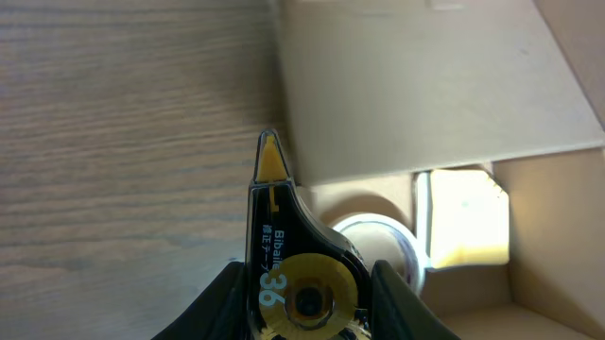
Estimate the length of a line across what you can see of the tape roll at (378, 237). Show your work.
Actual size ≈ 7.9 cm
Opposite edges: (340, 220), (424, 268)
Size in pixels = √((424 - 340)² + (268 - 220)²) = 97 px
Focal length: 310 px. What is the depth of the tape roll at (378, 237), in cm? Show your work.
Distance from the camera = focal length · actual size / size in pixels = 310 · 7.9 / 97 = 25.2 cm
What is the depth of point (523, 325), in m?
0.234
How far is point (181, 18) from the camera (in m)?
0.261
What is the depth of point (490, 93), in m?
0.192
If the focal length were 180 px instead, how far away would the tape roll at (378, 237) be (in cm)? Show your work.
Distance from the camera = focal length · actual size / size in pixels = 180 · 7.9 / 97 = 14.7 cm
